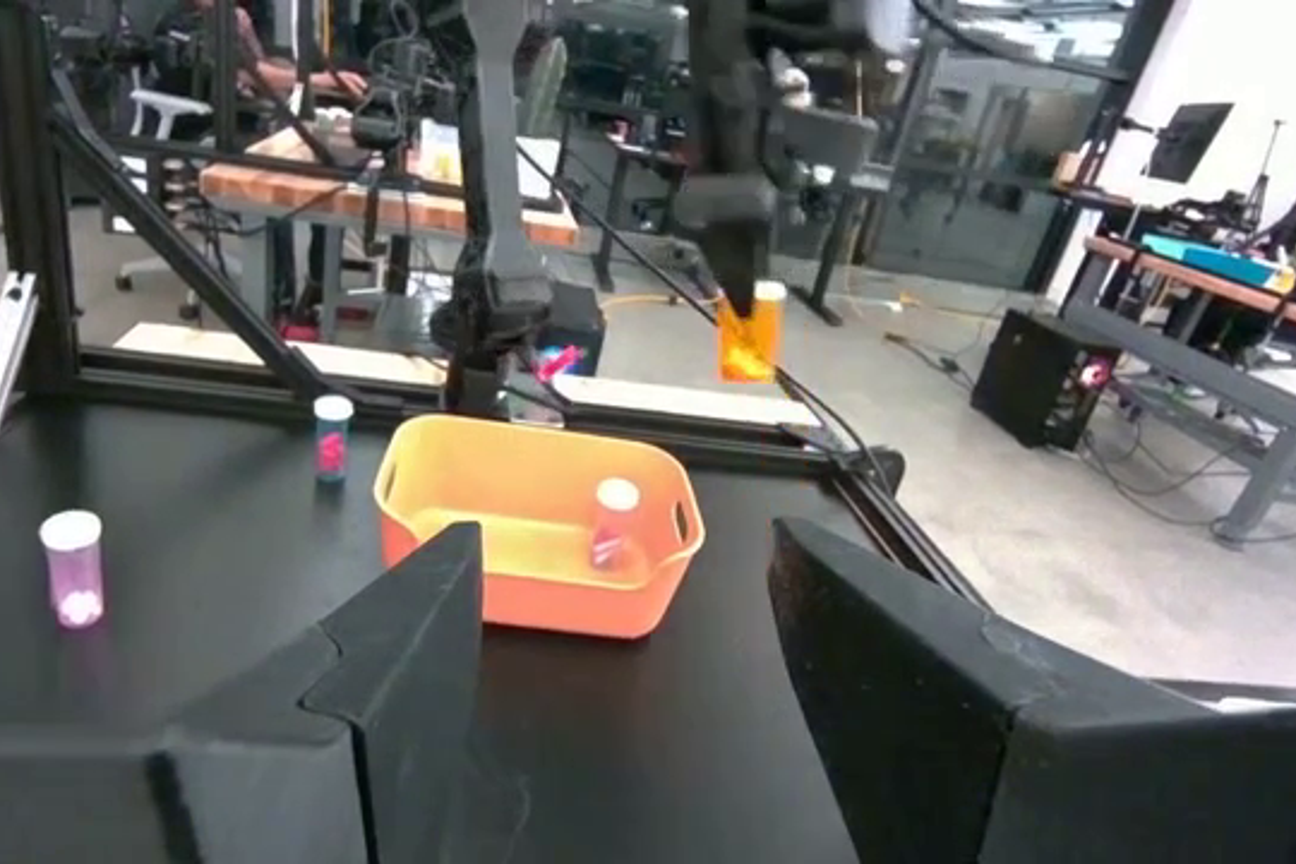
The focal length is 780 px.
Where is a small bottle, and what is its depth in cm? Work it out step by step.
Pixel: (330, 406)
Opposite edges: (333, 397), (333, 481)
Span in pixels = 481 − 397 = 84 px
Actual span ≈ 6.5 cm
Depth = focal length × actual span ÷ span in pixels = 780 × 6.5 ÷ 84 = 60.4 cm
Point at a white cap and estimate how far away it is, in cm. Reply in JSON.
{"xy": [70, 531], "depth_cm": 40.7}
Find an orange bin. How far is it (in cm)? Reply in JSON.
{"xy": [502, 476], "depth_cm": 57.3}
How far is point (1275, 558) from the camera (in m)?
2.583
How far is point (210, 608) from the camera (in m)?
0.456
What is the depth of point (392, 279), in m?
2.073
